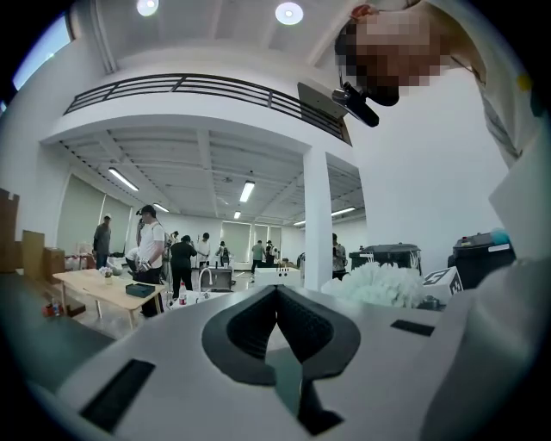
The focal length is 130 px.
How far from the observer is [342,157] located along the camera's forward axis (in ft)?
5.772

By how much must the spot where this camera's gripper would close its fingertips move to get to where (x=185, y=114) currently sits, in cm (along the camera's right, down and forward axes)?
(-97.9, -123.1, 90.8)

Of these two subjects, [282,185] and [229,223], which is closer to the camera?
[282,185]

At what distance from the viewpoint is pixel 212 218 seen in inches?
204.17

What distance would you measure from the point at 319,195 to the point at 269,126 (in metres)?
1.029

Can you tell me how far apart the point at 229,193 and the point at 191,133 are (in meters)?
2.273

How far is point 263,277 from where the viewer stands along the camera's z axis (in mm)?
3934

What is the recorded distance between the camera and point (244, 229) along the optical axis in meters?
5.370

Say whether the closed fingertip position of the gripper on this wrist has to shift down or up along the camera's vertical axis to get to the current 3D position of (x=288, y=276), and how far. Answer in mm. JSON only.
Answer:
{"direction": "down", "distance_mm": 1816}

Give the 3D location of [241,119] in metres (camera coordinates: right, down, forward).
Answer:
(-0.374, -1.180, 1.240)

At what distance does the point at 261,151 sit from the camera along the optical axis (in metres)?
2.042

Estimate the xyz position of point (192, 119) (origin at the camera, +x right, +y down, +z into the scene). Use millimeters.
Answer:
(-917, -1158, 1091)

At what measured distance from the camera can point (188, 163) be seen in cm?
225.2

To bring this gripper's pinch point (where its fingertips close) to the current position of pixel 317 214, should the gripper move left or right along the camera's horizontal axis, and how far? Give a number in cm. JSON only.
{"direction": "right", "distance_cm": 46.0}

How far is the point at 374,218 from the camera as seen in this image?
63.56 inches

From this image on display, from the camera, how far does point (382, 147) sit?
1.464 meters

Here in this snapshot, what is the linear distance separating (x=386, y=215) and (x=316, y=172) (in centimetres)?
113.7

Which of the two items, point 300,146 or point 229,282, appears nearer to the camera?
point 300,146

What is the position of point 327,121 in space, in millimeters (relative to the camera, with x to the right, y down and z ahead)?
(1069, -2032, 2116)

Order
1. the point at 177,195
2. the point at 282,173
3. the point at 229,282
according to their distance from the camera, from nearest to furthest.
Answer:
the point at 282,173, the point at 229,282, the point at 177,195

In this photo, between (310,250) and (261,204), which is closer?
(310,250)

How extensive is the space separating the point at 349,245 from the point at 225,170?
479.3 centimetres

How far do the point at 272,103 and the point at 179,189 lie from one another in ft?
11.087

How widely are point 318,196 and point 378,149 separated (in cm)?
138.0

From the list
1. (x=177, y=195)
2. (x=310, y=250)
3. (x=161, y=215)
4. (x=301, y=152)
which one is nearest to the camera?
(x=310, y=250)

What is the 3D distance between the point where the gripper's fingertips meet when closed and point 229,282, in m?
3.571

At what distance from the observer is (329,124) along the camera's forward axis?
7.136ft
